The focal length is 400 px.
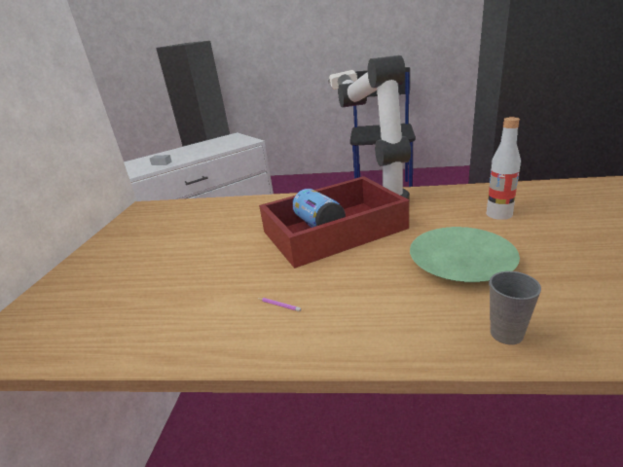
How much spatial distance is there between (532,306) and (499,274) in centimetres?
6.6

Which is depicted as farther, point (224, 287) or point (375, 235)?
point (375, 235)

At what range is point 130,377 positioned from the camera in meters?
0.626

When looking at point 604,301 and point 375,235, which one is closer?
point 604,301

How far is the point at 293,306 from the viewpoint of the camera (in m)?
0.719

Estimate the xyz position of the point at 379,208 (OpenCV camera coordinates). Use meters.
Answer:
(0.153, -0.056, 0.881)

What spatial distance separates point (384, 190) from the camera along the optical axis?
96.9cm

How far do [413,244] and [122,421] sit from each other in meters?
1.001

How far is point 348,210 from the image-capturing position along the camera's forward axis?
1.056m

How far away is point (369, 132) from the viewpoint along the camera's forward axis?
2.798 metres

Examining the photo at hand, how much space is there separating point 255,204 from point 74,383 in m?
0.651

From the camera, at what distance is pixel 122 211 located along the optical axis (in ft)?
4.025

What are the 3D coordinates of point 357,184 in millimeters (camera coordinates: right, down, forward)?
(126, -132, 1053)

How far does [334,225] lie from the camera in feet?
2.761

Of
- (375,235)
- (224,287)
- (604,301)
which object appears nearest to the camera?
(604,301)

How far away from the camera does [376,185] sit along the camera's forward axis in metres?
1.002

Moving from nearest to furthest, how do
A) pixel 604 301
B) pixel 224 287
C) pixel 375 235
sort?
pixel 604 301
pixel 224 287
pixel 375 235

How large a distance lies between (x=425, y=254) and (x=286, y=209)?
0.364 meters

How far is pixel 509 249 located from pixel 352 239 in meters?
0.322

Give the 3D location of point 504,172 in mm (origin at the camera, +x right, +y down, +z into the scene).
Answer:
(437, -138, 874)

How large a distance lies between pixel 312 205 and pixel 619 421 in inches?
47.98

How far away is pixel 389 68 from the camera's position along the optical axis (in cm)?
90.9
